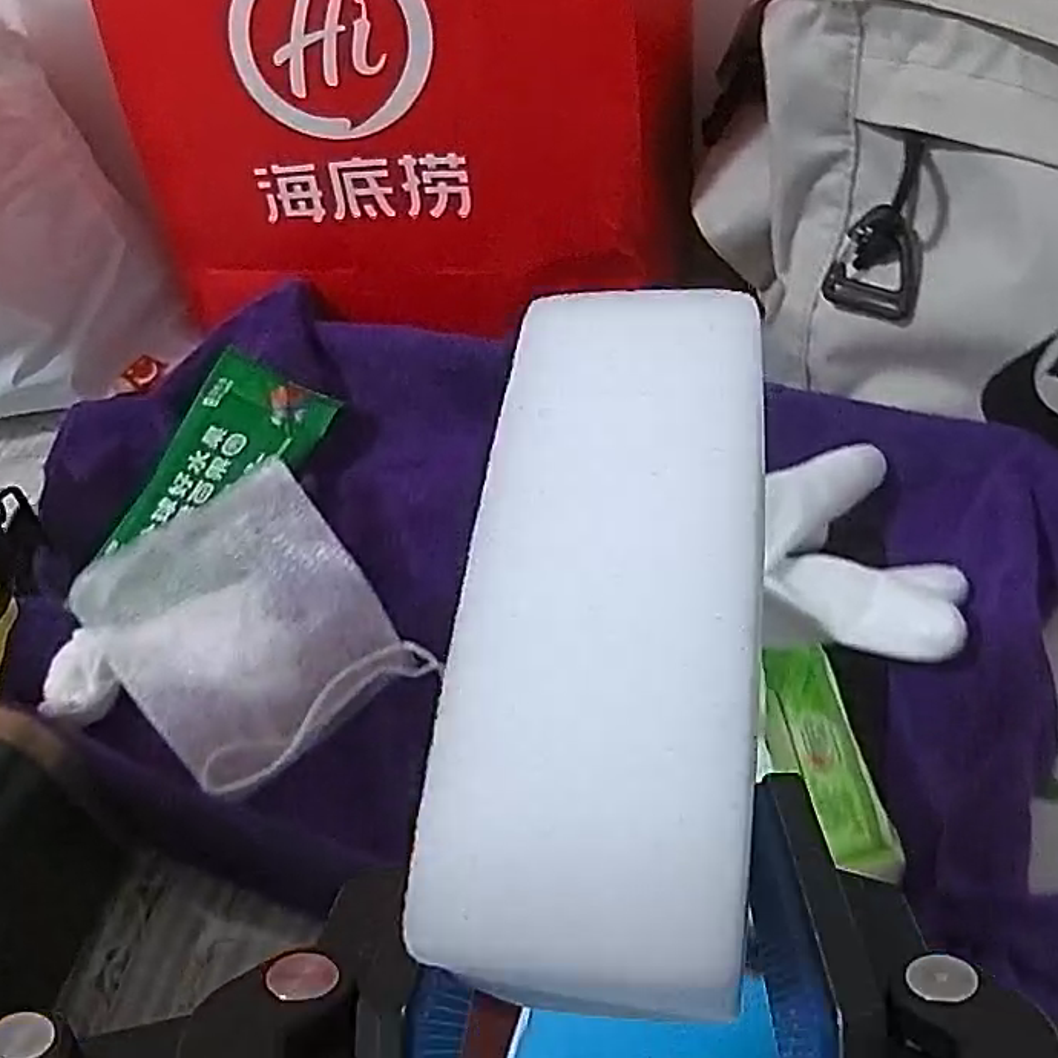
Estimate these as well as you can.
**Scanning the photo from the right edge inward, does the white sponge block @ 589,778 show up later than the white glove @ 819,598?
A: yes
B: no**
A: yes

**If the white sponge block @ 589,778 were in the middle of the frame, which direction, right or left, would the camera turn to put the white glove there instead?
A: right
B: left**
A: right

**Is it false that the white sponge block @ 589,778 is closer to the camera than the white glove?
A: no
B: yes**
A: no

